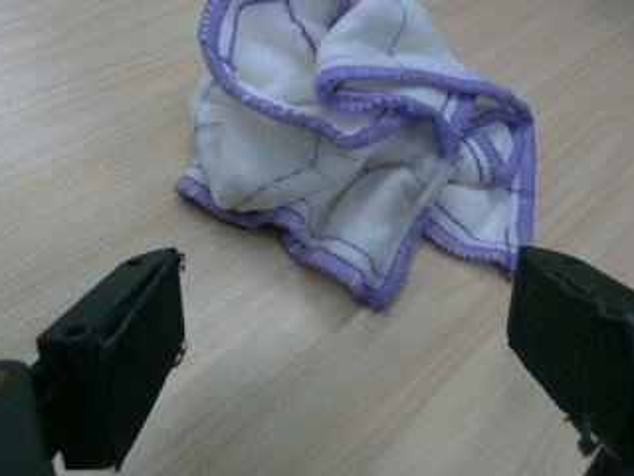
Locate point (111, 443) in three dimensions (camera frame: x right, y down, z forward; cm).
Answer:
(-3.2, 3.2, 6.6)

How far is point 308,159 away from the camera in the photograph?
130mm

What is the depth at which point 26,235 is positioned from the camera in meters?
0.137

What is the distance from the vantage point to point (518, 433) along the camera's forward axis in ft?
0.425

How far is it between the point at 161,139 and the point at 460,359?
0.136 metres

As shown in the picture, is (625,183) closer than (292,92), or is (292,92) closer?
(292,92)

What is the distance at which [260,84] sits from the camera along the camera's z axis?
14.2 cm

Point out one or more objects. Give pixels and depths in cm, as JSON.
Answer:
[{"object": "cloth", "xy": [359, 149], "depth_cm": 12.7}]

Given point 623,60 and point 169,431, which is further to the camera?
point 623,60

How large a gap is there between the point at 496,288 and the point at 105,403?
0.134 meters

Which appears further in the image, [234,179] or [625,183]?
[625,183]

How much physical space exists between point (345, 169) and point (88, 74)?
12.6cm

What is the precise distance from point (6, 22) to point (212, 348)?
17.9cm

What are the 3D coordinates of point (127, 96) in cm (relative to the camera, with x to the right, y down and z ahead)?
(-7.8, -5.9, 17.7)

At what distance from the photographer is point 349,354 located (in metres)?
0.134

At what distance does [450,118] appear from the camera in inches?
5.64

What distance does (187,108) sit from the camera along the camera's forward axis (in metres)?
0.179

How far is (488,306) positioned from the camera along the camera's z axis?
0.152 metres
